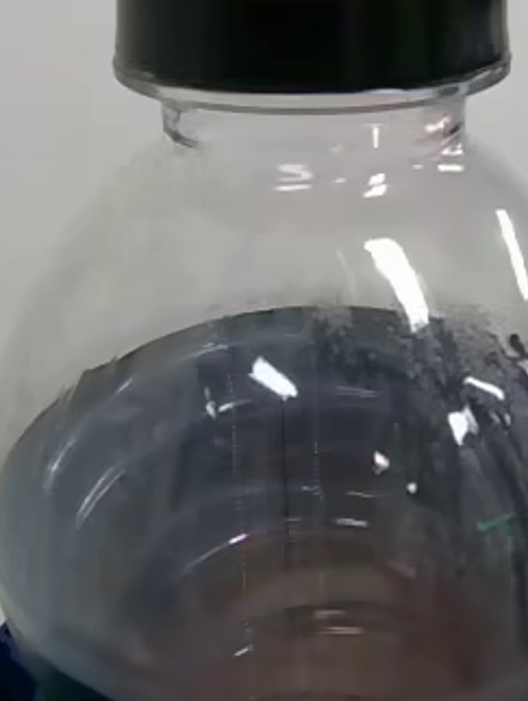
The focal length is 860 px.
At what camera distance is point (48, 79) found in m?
0.27

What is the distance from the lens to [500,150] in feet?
1.50

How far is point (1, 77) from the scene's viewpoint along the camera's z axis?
0.26 metres

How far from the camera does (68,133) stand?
0.28m

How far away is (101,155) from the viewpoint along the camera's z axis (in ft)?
0.96

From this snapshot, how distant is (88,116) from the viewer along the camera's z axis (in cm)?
28.5

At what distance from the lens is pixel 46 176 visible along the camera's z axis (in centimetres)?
28.1
